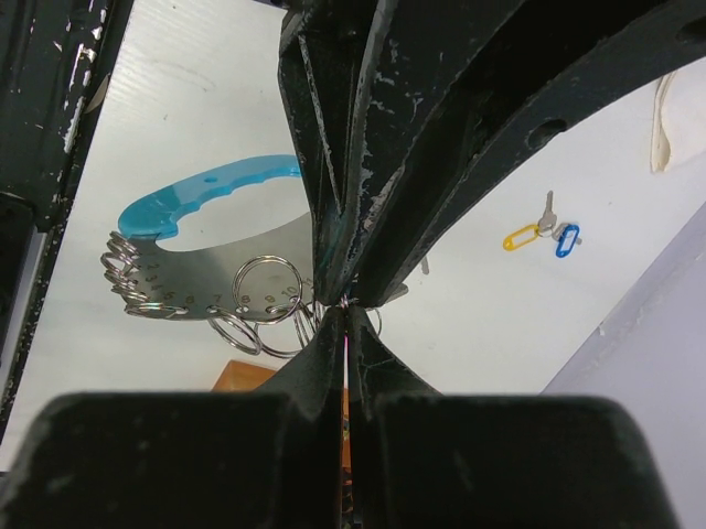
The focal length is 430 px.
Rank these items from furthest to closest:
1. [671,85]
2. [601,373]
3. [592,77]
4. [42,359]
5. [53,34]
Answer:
[601,373] → [671,85] → [42,359] → [53,34] → [592,77]

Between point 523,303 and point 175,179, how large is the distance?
0.46 metres

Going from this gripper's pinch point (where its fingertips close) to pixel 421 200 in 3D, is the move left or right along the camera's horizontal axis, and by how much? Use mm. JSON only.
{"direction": "right", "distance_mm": 20}

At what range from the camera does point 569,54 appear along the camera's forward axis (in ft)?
0.24

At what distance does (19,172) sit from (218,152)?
155 mm

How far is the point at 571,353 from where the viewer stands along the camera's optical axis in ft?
2.24

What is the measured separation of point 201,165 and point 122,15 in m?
0.12

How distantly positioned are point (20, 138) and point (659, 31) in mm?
405

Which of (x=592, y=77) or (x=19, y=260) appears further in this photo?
(x=19, y=260)

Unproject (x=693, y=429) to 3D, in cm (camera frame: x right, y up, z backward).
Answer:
(43.9, -21.1, -55.0)

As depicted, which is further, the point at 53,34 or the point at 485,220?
the point at 485,220

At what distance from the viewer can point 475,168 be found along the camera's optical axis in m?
0.10

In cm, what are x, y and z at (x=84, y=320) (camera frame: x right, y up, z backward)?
(-26.5, -5.3, -42.1)

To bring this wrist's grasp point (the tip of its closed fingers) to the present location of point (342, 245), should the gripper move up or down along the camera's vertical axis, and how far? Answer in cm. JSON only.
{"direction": "up", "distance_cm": 2.3}

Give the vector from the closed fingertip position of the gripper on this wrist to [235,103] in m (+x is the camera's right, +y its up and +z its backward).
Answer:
(-0.097, 0.154, -0.211)

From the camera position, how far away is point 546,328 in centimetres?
63.2

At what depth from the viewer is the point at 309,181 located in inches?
5.34

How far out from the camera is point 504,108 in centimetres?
8.8

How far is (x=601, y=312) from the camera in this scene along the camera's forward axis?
2.129 ft

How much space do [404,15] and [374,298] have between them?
0.291 ft

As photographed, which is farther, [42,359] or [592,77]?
[42,359]

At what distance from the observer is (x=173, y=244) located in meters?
0.41

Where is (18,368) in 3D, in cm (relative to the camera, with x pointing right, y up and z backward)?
(-33.6, -10.3, -42.8)

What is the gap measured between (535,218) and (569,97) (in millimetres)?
470

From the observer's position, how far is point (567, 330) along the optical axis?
0.65m

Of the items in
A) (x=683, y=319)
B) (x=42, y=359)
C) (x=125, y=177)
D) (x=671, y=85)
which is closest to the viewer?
(x=125, y=177)

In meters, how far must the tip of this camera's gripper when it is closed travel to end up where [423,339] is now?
0.44
